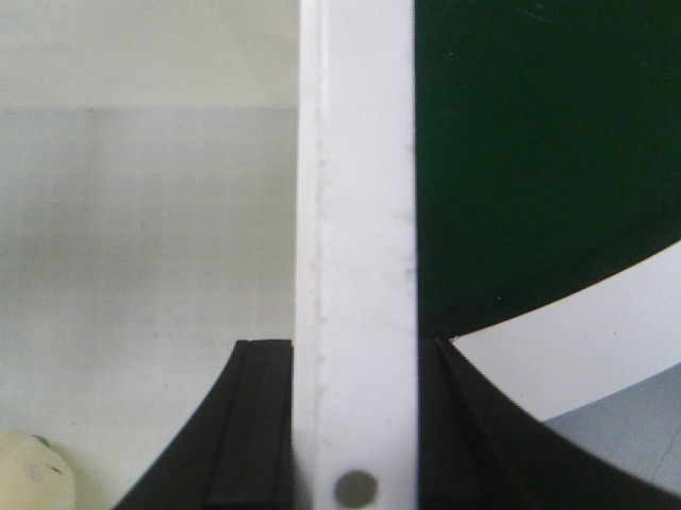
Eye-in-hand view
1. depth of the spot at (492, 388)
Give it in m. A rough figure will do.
Around 0.09 meters
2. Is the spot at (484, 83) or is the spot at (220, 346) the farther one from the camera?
The spot at (484, 83)
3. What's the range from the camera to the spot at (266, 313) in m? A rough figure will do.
Around 0.31 meters
